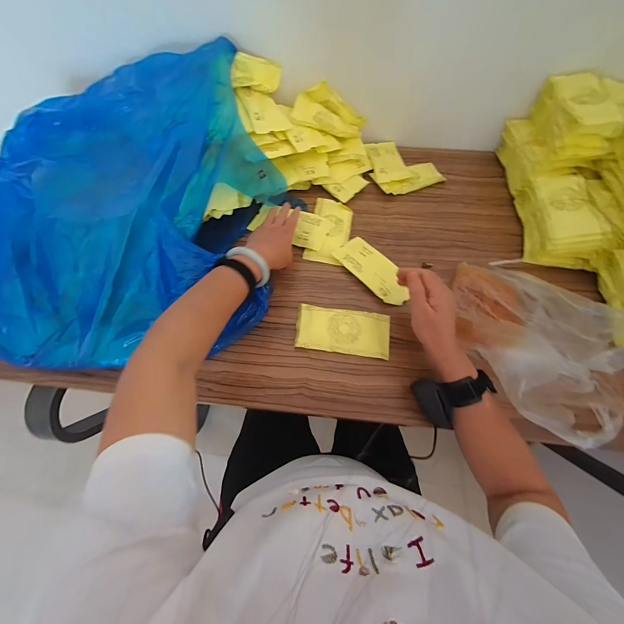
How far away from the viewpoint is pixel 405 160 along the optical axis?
70.7cm

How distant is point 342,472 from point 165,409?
1.032 ft

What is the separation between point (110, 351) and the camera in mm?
452

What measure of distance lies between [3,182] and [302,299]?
0.553 m

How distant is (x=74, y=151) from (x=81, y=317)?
1.126 feet

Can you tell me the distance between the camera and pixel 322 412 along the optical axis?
1.457ft

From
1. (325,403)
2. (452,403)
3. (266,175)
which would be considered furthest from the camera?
(266,175)

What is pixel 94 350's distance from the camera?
1.455 feet

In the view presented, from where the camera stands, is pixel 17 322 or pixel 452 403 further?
pixel 17 322

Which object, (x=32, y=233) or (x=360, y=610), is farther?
(x=32, y=233)

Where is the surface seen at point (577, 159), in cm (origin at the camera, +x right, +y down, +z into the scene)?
(52.9, -30.4, 55.5)

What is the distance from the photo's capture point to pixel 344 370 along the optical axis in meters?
0.468

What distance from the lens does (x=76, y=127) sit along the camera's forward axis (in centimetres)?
55.2

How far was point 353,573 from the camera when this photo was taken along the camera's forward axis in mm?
246

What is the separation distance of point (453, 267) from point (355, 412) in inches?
13.94

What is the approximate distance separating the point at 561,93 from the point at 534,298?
0.420 meters

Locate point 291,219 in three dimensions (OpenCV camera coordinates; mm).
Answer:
(-41, -181, 544)

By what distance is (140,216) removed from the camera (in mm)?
477

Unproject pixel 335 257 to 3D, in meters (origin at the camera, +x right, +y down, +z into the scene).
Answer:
(0.048, -0.109, 0.557)

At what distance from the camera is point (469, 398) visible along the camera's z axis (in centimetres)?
38.4

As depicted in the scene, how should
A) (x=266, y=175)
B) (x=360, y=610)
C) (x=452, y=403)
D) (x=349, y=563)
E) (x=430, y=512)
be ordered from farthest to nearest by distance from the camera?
(x=266, y=175), (x=452, y=403), (x=430, y=512), (x=349, y=563), (x=360, y=610)

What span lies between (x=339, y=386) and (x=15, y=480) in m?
1.789

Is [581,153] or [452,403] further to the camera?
[581,153]
